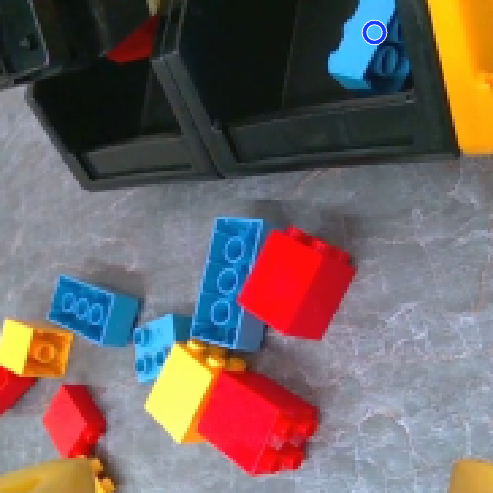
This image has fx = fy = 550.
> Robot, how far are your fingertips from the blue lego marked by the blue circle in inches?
~7.9 inches.
